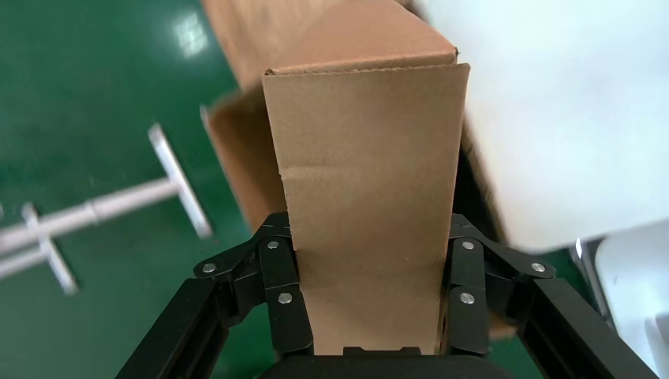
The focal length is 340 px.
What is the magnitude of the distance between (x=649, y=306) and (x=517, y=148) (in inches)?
30.57

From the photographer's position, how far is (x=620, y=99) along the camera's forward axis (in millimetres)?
444

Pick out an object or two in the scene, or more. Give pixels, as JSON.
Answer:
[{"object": "small cardboard box", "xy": [368, 181]}]

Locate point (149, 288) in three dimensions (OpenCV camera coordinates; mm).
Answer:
(-911, 465, 1671)

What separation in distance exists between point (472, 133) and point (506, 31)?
0.139 meters

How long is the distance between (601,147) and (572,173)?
1.90 inches

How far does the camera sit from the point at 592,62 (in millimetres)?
440

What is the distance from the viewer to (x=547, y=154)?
1.609ft

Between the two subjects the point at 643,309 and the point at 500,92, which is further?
the point at 643,309

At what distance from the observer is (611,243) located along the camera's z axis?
0.869m

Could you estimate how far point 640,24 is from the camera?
1.361ft

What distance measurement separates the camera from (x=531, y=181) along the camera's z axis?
1.670 feet

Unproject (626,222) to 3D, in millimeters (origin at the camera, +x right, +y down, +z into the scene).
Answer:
(425, 42, 496)

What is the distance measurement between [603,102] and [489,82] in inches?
5.74

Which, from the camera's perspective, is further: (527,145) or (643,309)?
(643,309)

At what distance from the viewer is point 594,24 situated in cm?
42.7

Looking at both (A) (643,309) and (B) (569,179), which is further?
(A) (643,309)

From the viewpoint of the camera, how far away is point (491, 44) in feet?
1.512
